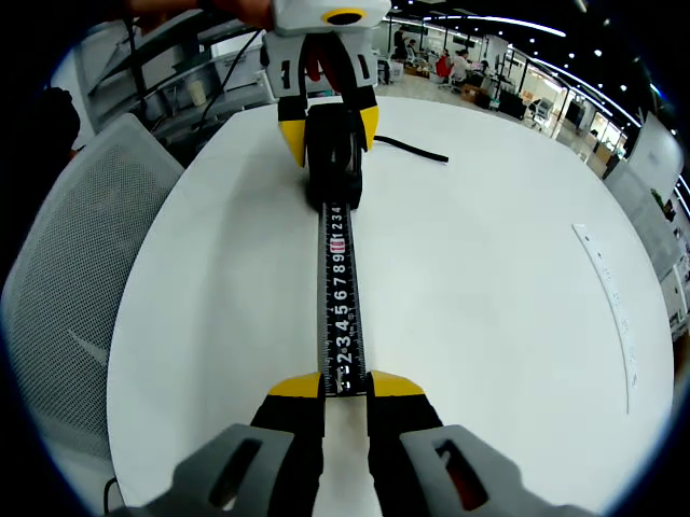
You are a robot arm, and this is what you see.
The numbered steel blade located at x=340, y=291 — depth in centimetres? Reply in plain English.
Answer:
That's 14.5cm.
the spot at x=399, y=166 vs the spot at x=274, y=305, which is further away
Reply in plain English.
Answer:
The spot at x=399, y=166 is further.
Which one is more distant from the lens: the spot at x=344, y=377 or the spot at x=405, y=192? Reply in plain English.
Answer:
The spot at x=405, y=192.
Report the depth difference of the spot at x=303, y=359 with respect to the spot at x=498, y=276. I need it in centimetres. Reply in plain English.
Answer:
Close to -3.3cm.
